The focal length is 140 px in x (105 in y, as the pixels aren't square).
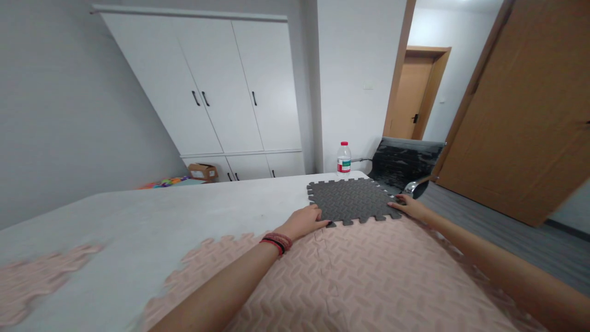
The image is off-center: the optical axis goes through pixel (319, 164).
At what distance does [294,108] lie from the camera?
48.41 inches

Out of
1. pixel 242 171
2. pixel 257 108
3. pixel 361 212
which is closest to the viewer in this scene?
pixel 361 212

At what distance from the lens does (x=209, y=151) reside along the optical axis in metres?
1.35

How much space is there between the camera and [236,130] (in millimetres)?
1275

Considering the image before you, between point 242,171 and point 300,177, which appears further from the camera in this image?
point 242,171

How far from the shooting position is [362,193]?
1.797 feet

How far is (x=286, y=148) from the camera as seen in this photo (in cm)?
140.3

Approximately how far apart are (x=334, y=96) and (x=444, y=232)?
3.941ft

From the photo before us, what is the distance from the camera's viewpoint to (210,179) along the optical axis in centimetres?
135.5

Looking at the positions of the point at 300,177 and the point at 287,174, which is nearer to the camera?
the point at 300,177

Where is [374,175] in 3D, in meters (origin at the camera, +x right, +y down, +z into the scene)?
(0.512, 0.139, 1.339)

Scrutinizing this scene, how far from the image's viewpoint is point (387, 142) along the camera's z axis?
119.5 cm

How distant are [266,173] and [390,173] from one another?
1232 mm

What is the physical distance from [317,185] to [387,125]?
1209 mm

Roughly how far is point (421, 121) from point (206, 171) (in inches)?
153.55

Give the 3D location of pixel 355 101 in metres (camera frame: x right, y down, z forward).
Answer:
(0.284, -0.665, 1.151)

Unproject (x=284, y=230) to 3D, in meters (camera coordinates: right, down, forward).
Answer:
(-0.077, 0.194, 0.314)

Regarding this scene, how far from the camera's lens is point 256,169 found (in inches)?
60.85

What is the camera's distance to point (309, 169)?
2.36m

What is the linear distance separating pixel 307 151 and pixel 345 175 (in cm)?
151.4

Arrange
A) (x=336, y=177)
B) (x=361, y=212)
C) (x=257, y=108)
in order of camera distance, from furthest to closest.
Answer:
(x=257, y=108)
(x=336, y=177)
(x=361, y=212)

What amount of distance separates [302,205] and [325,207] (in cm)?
8.5
